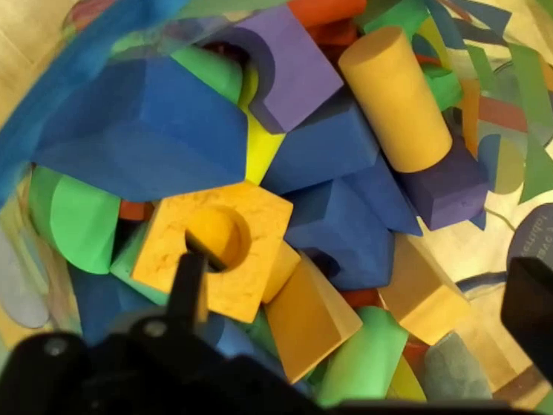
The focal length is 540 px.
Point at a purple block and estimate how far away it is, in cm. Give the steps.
Location: (447, 190)
Edge pixels: (416, 208), (482, 167)
Apparent span = √((482 - 416)² + (208 - 167)²) = 78 px
True span ≈ 4.6 cm
Distance = focal length × true span / apparent span = 540 × 4.6 / 78 = 31.8 cm
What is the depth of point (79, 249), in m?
0.306
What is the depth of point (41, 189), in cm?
29.2
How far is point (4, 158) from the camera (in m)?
0.136
